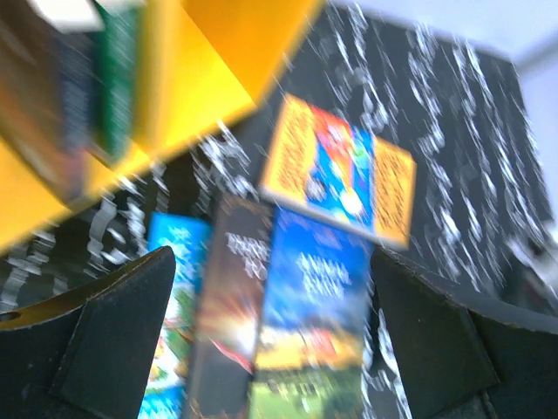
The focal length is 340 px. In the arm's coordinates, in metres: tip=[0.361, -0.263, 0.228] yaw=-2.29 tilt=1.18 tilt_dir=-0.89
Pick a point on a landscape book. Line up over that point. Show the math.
Landscape book: pixel (330, 170)
Where the gripper would land: (200, 283)
Offset right in the image ≈ 0.147 m
Offset up in the image ≈ 0.142 m
Image right, in the arm's axes = (cos(yaw), sin(yaw)) = (cos(-2.29), sin(-2.29)) = (-0.659, -0.752)
Image up, in the arm's axes = (-sin(yaw), cos(yaw)) = (0.752, -0.659)
Move = offset right · image right + offset up · image up = 0.147 · (-0.659, -0.752) + 0.142 · (0.752, -0.659) = (0.010, -0.204) m
Target = tip + move = (0.361, -0.263) + (0.010, -0.204) = (0.371, -0.467) m
Length of the move = √(0.010² + (-0.204)²) = 0.204 m
Lined up before moving (within 0.02 m)? 0.204 ≥ 0.02, so no
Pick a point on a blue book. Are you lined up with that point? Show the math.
Blue book: pixel (187, 235)
Where the gripper would land: (200, 283)
Offset right in the image ≈ -0.015 m
Offset up in the image ≈ 0.047 m
Image right, in the arm's axes = (cos(yaw), sin(yaw)) = (cos(-2.29), sin(-2.29)) = (-0.659, -0.752)
Image up, in the arm's axes = (-sin(yaw), cos(yaw)) = (0.752, -0.659)
Move = offset right · image right + offset up · image up = -0.015 · (-0.659, -0.752) + 0.047 · (0.752, -0.659) = (0.045, -0.020) m
Target = tip + move = (0.361, -0.263) + (0.045, -0.020) = (0.406, -0.283) m
Length of the move = √(0.045² + (-0.020)²) = 0.049 m
Lined up (within 0.02 m)? 0.049 ≥ 0.02, so no
